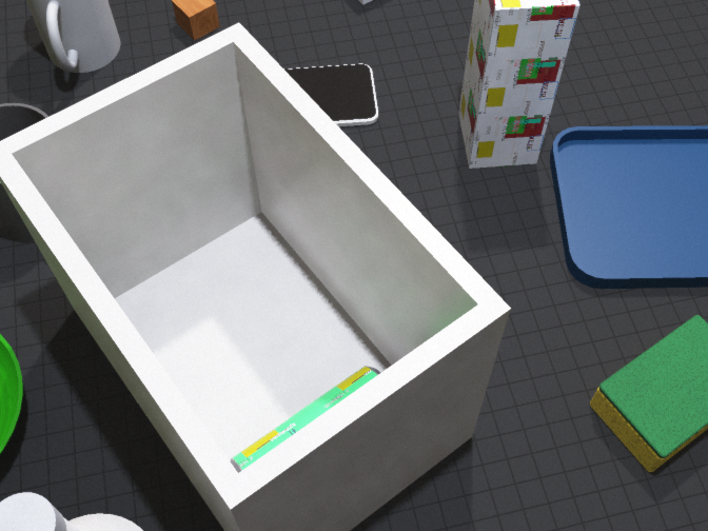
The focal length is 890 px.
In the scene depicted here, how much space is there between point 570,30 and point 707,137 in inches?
9.83

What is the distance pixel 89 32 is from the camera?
2.934ft

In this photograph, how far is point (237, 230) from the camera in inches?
32.59

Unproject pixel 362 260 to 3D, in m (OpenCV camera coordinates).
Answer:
(0.007, -0.004, 0.673)

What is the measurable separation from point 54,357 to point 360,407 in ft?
1.199

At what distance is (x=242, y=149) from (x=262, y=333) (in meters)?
0.158

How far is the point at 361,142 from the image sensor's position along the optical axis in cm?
88.4

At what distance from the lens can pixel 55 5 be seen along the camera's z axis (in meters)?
0.846

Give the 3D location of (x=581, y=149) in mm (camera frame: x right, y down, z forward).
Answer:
(225, -116, 875)

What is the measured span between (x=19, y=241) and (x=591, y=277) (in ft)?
1.694

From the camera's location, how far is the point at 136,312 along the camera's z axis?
0.784 m

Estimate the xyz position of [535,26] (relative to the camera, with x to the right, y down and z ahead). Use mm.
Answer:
(146, -192, 711)

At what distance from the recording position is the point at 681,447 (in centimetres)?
69.7

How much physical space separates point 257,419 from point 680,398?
1.115 ft

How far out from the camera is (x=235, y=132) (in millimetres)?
729

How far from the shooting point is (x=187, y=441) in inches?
19.50

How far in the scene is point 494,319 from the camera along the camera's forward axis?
53.3 cm
